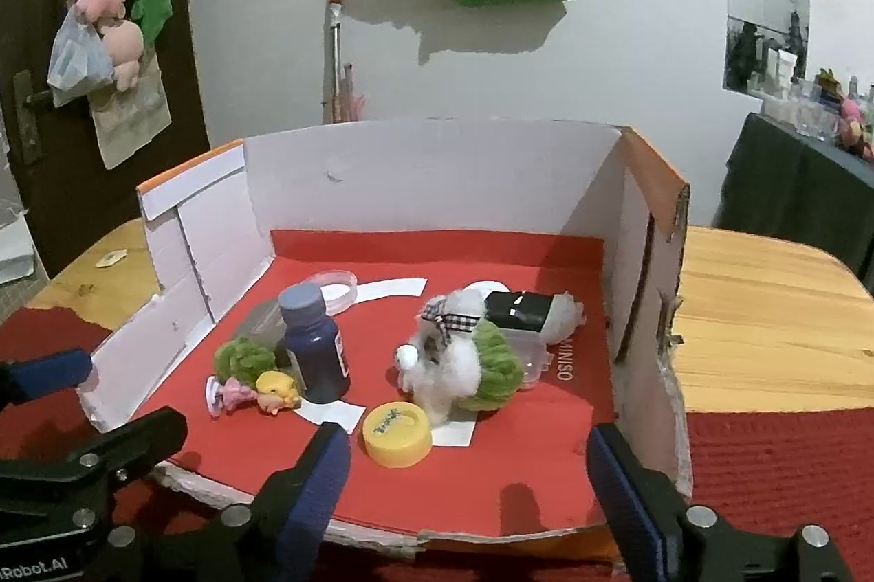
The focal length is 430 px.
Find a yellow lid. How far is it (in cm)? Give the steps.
Pixel: (397, 426)
Edge pixels: (359, 435), (431, 435)
Size in the image = 431 - 359 = 72 px
Actual size ~ 3.1 cm
Distance from the camera = focal length * actual size / size in the image = 430 * 3.1 / 72 = 18.5 cm
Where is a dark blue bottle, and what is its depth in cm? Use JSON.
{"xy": [318, 350], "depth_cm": 18.8}
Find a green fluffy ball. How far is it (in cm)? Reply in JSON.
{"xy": [245, 357], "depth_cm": 19.7}
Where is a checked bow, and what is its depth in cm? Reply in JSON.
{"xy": [454, 321], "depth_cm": 17.7}
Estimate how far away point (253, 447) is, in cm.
17.8
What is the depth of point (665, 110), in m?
1.024
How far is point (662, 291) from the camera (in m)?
0.156
